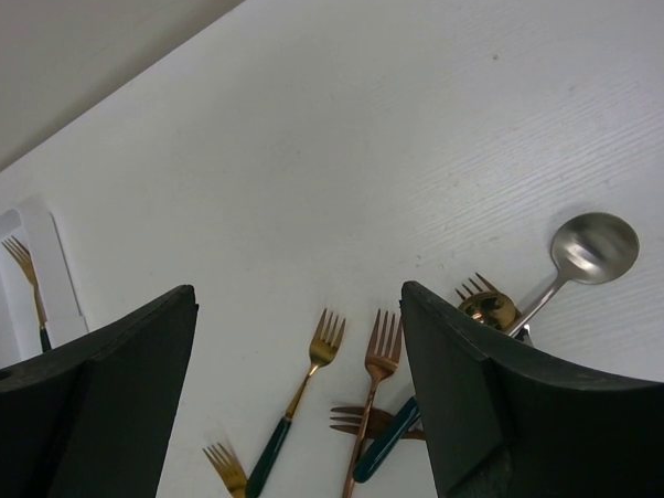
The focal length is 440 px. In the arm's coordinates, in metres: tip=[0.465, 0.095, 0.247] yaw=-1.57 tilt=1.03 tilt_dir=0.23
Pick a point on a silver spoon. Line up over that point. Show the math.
Silver spoon: at (596, 244)
Going straight down, the gripper lands at: (405, 288)
Gap right in the picture: about 0.130 m
Gap up in the picture: about 0.028 m
Picture right, in the arm's axes = (cos(yaw), sin(yaw)) = (cos(-1.57), sin(-1.57)) = (0.001, -1.000)
Picture up, in the arm's axes = (-sin(yaw), cos(yaw)) = (1.000, 0.001)
Move = gap right * picture right + gap up * picture up = 0.130 * (0.001, -1.000) + 0.028 * (1.000, 0.001) = (0.028, -0.130) m
Goal = tip + move = (0.465, 0.095) + (0.028, -0.130) = (0.493, -0.035) m
Distance to move = sqrt(0.028^2 + (-0.130)^2) = 0.133 m
Lined up already (within 0.02 m)? 0.133 >= 0.02, so no
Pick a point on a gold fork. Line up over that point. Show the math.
Gold fork: at (327, 340)
Going straight down, the gripper lands at: (405, 288)
Gap right in the picture: about -0.067 m
Gap up in the picture: about -0.042 m
Picture right, in the arm's axes = (cos(yaw), sin(yaw)) = (cos(-1.57), sin(-1.57)) = (0.001, -1.000)
Picture up, in the arm's axes = (-sin(yaw), cos(yaw)) = (1.000, 0.001)
Move = gap right * picture right + gap up * picture up = -0.067 * (0.001, -1.000) + (-0.042) * (1.000, 0.001) = (-0.042, 0.067) m
Goal = tip + move = (0.465, 0.095) + (-0.042, 0.067) = (0.423, 0.162) m
Distance to move = sqrt((-0.042)^2 + 0.067^2) = 0.079 m
Lined up already (within 0.02 m)? 0.079 >= 0.02, so no
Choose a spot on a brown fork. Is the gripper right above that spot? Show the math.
Brown fork: at (383, 353)
Going straight down, the gripper lands at: (405, 288)
Gap right in the picture: about -0.019 m
Gap up in the picture: about -0.051 m
Picture right, in the arm's axes = (cos(yaw), sin(yaw)) = (cos(-1.57), sin(-1.57)) = (0.001, -1.000)
Picture up, in the arm's axes = (-sin(yaw), cos(yaw)) = (1.000, 0.001)
Move = gap right * picture right + gap up * picture up = -0.019 * (0.001, -1.000) + (-0.051) * (1.000, 0.001) = (-0.051, 0.019) m
Goal = tip + move = (0.465, 0.095) + (-0.051, 0.019) = (0.414, 0.114) m
Distance to move = sqrt((-0.051)^2 + 0.019^2) = 0.054 m
Lined up (within 0.02 m)? 0.054 >= 0.02, so no
